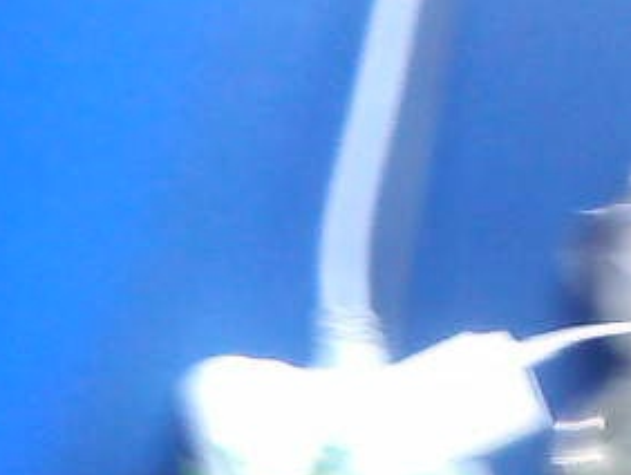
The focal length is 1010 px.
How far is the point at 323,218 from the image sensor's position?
0.479m

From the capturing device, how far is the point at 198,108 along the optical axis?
332mm

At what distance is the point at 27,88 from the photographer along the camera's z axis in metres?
0.246

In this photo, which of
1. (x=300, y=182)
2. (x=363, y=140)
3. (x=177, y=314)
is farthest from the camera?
(x=363, y=140)

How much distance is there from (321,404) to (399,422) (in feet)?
0.195

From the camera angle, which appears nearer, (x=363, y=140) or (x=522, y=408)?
(x=522, y=408)

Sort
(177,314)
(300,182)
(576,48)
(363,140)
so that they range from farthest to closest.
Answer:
1. (576,48)
2. (363,140)
3. (300,182)
4. (177,314)

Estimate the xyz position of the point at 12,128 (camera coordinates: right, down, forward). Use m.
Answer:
(-0.068, -0.025, 0.245)

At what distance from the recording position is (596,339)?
626 mm

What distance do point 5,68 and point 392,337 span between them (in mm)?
455

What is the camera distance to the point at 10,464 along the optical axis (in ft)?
0.916

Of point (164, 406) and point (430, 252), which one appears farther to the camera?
point (430, 252)

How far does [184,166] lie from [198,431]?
0.356 feet

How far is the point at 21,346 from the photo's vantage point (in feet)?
0.886

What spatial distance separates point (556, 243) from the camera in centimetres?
61.4

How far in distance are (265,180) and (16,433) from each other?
15.4 cm

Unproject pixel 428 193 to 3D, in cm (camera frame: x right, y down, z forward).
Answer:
(7.1, -2.8, 63.4)

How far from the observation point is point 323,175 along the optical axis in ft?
1.534

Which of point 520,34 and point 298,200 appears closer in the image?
point 298,200

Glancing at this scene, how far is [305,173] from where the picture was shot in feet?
1.466

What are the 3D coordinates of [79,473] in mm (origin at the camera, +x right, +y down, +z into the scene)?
(-69, 70, 315)

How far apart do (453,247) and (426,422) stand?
212 mm

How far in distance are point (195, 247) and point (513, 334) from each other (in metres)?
0.336
